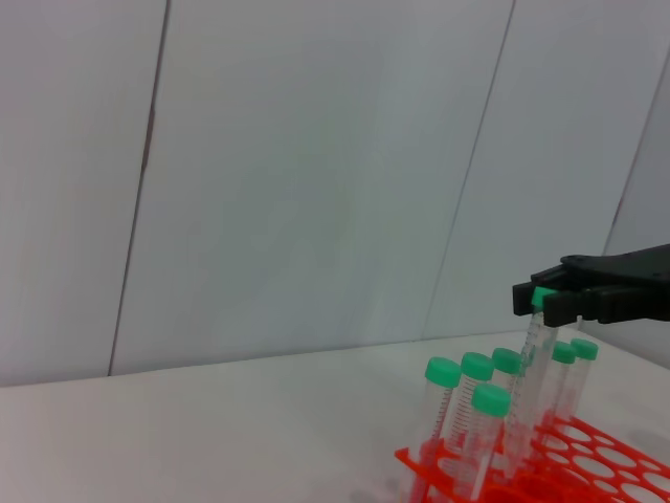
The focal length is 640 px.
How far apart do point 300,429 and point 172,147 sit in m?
0.250

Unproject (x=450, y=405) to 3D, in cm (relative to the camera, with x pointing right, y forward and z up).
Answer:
(7.8, 40.9, -9.7)

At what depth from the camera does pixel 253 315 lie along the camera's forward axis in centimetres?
62.1

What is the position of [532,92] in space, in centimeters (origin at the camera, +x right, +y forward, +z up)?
(24.6, 77.5, 19.5)

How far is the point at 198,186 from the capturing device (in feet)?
1.778

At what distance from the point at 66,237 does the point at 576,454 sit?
1.347 ft

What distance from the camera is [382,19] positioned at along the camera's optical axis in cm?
60.6

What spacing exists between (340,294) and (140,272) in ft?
0.752

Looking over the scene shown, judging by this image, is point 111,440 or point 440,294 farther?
point 440,294

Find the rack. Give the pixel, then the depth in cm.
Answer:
(597, 461), 48.1 cm

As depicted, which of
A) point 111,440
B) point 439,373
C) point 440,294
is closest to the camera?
point 439,373

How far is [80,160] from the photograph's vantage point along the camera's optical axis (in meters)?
0.477

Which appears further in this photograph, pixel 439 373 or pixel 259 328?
pixel 259 328

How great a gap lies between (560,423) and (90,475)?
35.0 centimetres

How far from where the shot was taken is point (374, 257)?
0.699 meters

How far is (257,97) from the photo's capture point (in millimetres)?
550

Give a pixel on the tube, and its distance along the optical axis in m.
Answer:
(526, 389), 0.406 m

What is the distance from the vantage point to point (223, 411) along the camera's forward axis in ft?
1.675

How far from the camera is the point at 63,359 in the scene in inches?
20.35
